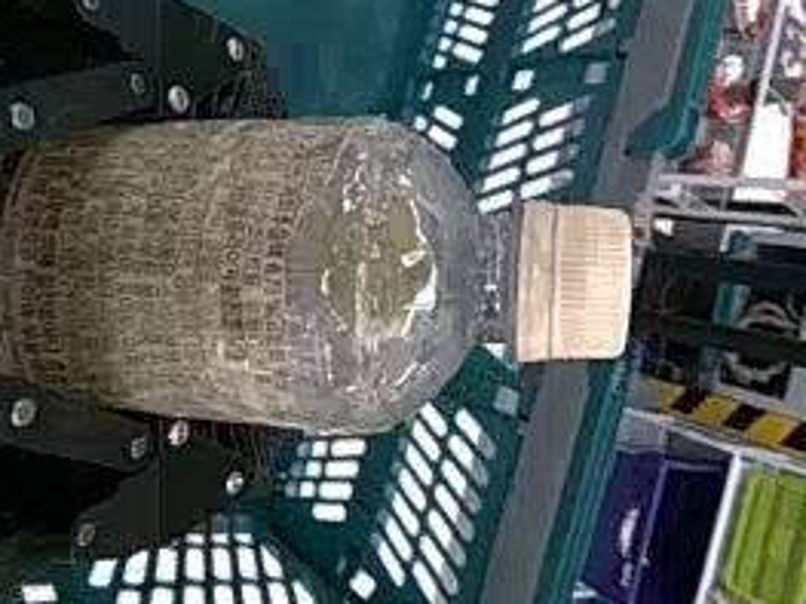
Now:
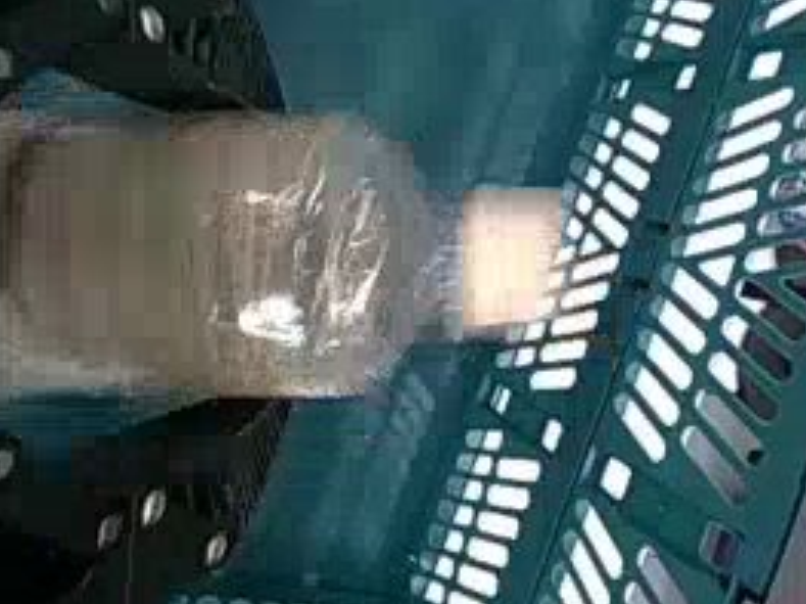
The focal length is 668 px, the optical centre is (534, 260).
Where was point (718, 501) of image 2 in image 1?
[504, 370]
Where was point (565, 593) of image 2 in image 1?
[409, 455]
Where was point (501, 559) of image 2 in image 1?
[360, 449]
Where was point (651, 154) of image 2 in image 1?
[449, 144]
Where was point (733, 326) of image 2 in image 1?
hidden
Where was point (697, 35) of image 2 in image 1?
[477, 53]
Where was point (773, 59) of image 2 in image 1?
[527, 76]
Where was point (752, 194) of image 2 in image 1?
[516, 171]
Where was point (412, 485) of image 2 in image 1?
hidden
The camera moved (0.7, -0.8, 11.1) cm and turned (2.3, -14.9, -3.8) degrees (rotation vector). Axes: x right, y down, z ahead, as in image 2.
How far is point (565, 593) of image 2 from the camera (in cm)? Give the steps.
In image 1: (409, 455)
Lens distortion: small
With the camera's turn undone = (409, 455) rotated by (-2.3, 14.9, 3.8) degrees = (570, 478)
Parallax in y = 478 - 593 = -115 px
Pixels from centre = 478 - 260 = 218 px
Depth = (focal length * move down - pixels from centre * move ahead) / parallax = (668 * (-0.8) - 218 * 11.1) / (-115) = (-534.4 - 2419.8) / (-115) = -2954.2 / (-115) = 25.7 cm
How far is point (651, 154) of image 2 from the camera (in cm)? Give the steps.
In image 1: (449, 144)
Lens distortion: small
With the camera's turn undone = (449, 144) rotated by (-2.3, 14.9, 3.8) degrees = (631, 172)
Parallax in x = 631 - 651 = -20 px
Pixels from centre = 631 - 534 = 97 px
Depth = (focal length * move right - pixels from centre * move ahead) / parallax = (668 * 0.7 - 97 * 11.1) / (-20) = (467.6 - 1076.7) / (-20) = -609.1 / (-20) = 30.5 cm
